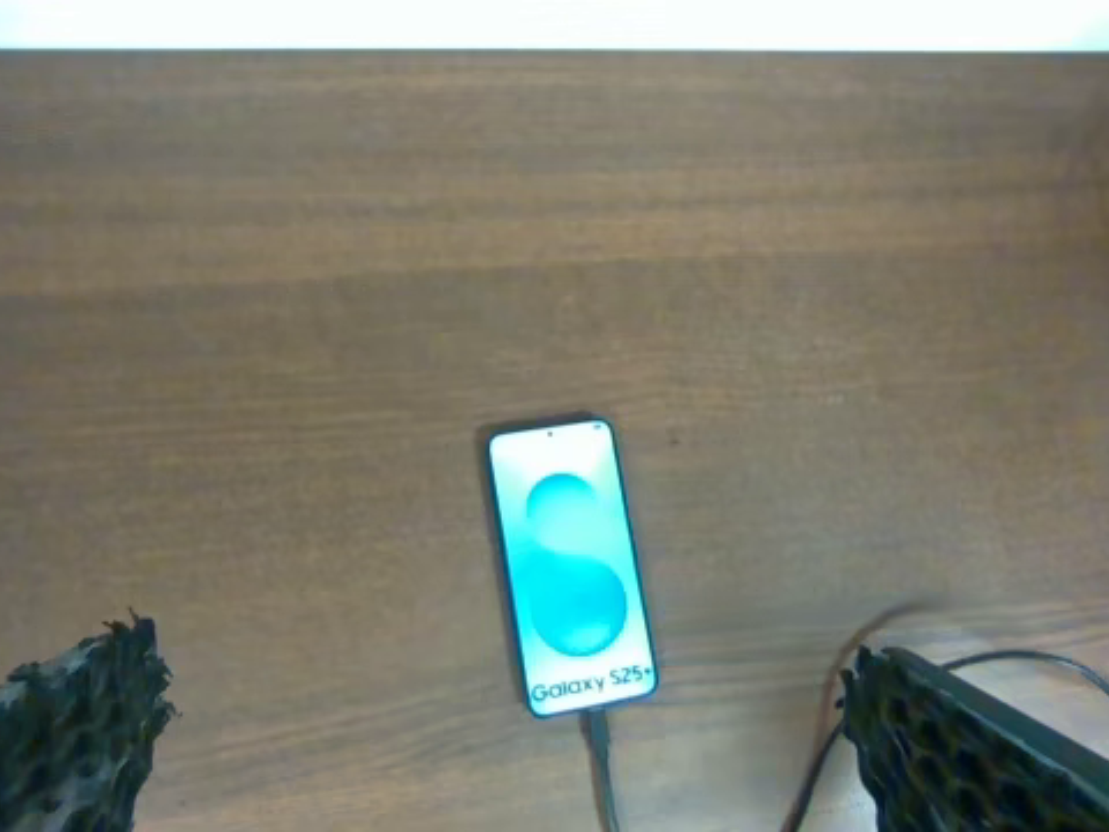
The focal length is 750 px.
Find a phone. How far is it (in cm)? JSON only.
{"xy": [581, 625], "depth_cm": 41.7}
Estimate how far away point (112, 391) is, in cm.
40.9
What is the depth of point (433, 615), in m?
0.415
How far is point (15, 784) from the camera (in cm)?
7.4
